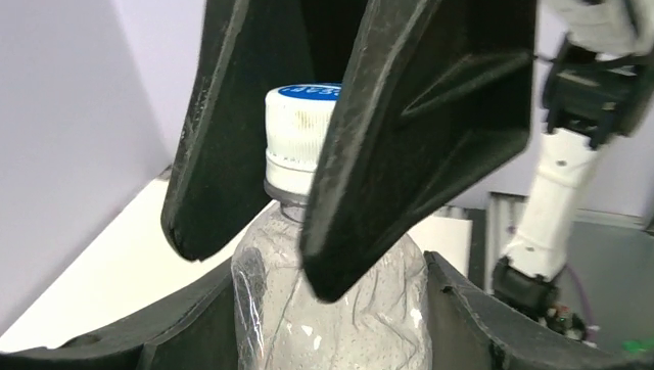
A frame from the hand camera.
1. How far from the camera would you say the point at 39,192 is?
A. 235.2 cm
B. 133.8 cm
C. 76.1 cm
C
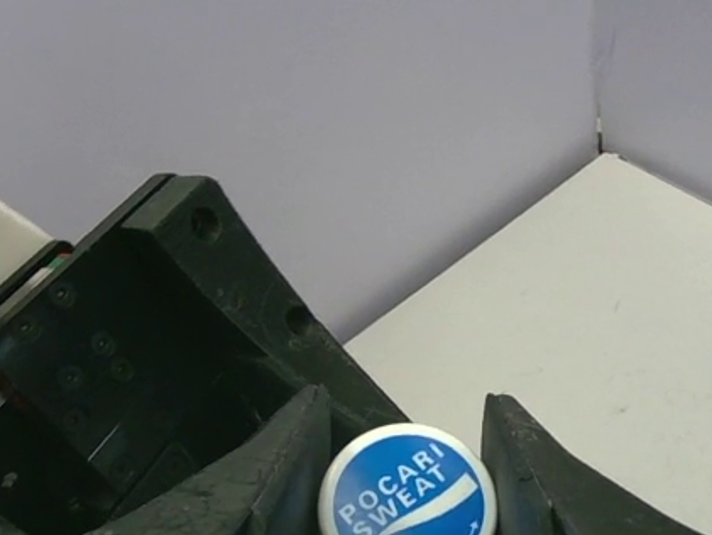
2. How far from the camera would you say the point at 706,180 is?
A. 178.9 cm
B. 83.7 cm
B
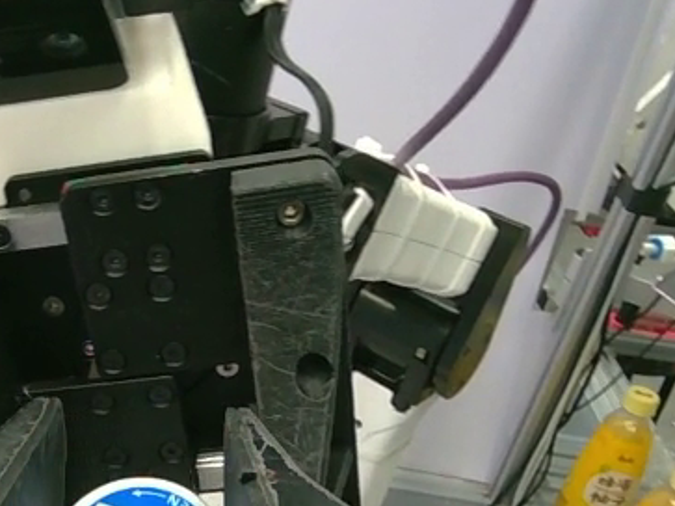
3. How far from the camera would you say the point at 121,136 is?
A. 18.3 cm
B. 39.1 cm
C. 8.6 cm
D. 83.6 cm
A
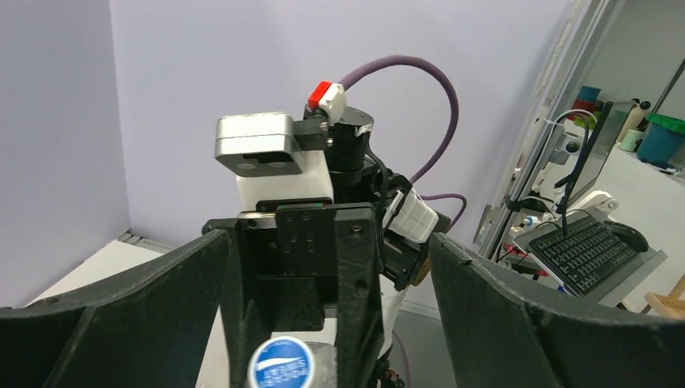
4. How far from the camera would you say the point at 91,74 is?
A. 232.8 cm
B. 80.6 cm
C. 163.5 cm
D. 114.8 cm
B
